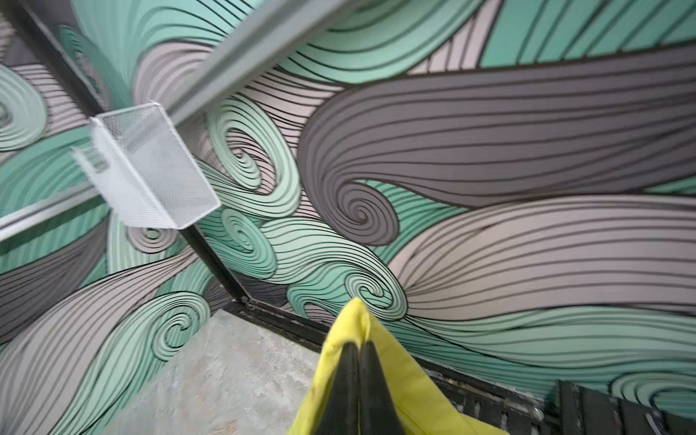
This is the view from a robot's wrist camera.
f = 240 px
i need the depth for the spot at pixel column 92, row 113
Report lengths in cm.
The depth is 50.3 centimeters.

Find out if the spot at pixel column 448, row 361 is farther than 23 centimeters from the camera
Write 1 for yes and 0 for no.
1

is the spot at pixel column 598, row 29 nearer to camera compared to the spot at pixel column 504, row 385
Write 1 for yes and 0 for no.
1

